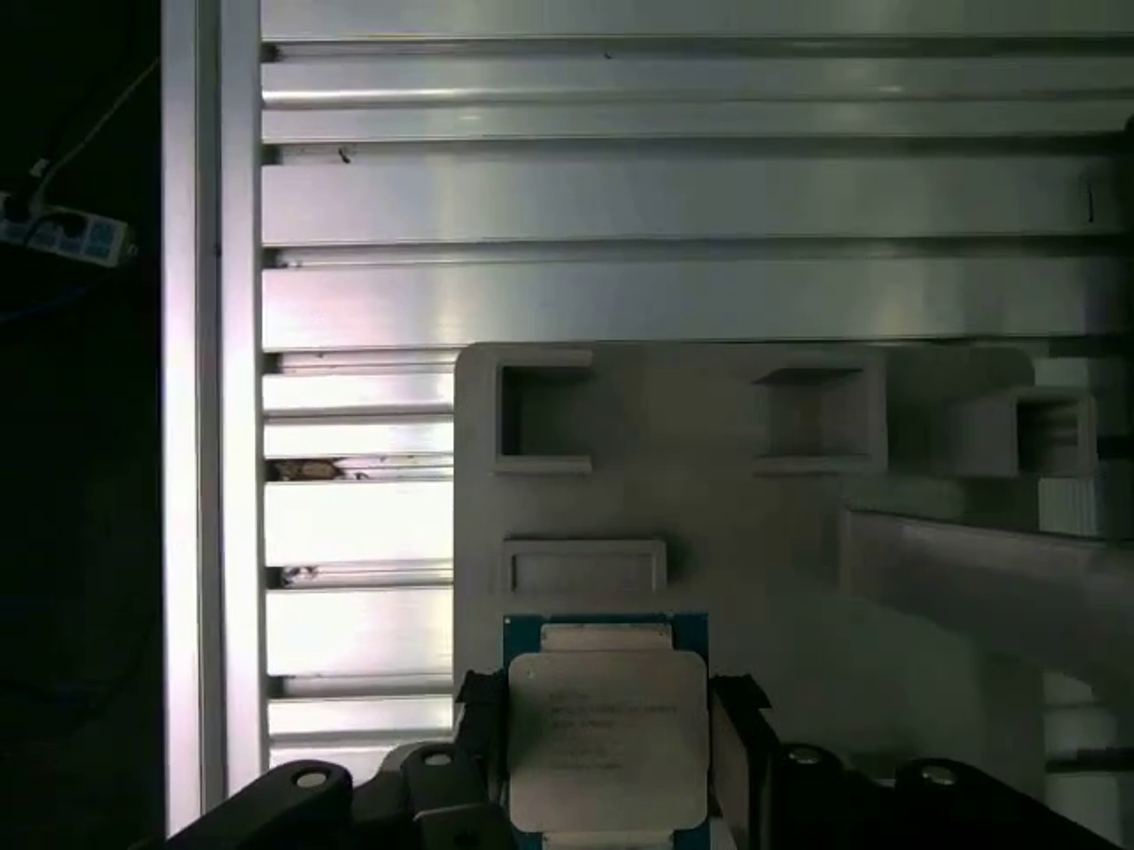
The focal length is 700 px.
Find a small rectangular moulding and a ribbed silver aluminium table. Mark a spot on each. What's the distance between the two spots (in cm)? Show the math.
Small rectangular moulding: pixel (585, 567), depth ~ 24.3 cm
Ribbed silver aluminium table: pixel (355, 301), depth ~ 26.2 cm
Difference across the image ~ 12.9 cm
Depth difference = 26.2 - 24.3 = 1.9 cm
Straight-line distance = sqrt(difference across the image**2 + depth difference**2) = sqrt(12.9**2 + 1.9**2) = 13.0 cm
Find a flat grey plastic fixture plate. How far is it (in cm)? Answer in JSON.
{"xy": [709, 532], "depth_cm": 25.6}
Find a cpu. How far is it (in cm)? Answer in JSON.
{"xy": [608, 741], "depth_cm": 14.2}
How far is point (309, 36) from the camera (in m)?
0.265
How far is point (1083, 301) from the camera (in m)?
0.270
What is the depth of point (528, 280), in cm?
26.4
